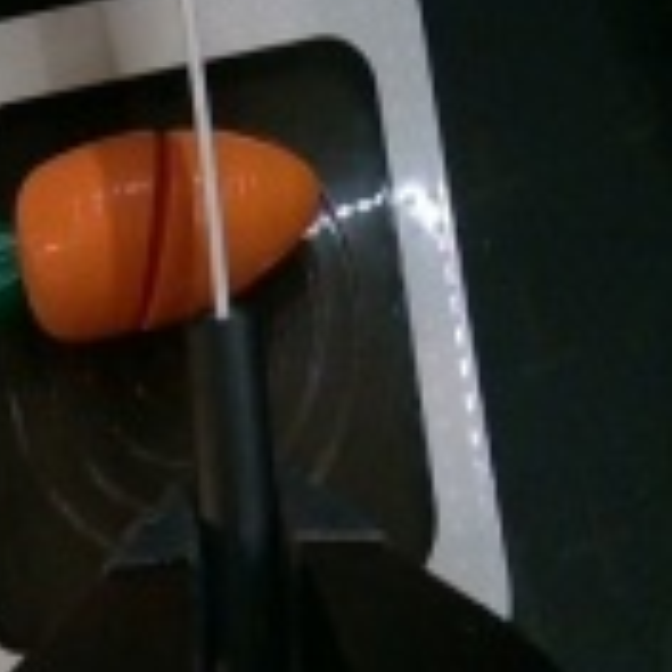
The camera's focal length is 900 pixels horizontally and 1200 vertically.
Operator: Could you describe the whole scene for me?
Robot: An orange toy carrot with a dark line across its middle and a bit of green at its left end lies on a dark, glossy surface with a pale grey border. A black rod-like part with a thin white strip extending from it reaches up from the bottom of the view. The area to the right is very dark, and bright reflections glint on the surface and its border.
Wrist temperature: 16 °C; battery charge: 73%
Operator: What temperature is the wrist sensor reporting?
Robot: 16 °C
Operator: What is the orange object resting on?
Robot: The toy carrot is on a dark, glossy surface with a pale border.
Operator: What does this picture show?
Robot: It shows a close view of an orange toy carrot on a dark, shiny surface with a light border, with a black rod-like part in front.
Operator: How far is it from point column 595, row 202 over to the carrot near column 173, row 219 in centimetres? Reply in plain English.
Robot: approx 12.0cm
